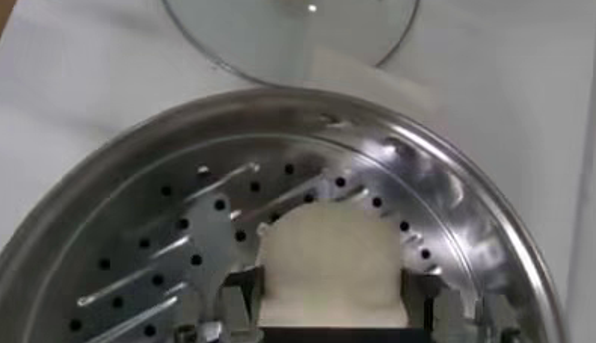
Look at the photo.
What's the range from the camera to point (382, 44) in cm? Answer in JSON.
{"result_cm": 52.2}
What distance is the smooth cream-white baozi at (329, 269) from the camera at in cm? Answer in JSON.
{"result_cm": 22.9}
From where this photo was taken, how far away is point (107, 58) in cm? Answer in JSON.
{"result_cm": 47.0}
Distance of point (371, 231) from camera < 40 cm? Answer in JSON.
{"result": true}
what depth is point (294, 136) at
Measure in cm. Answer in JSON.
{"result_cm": 31.1}
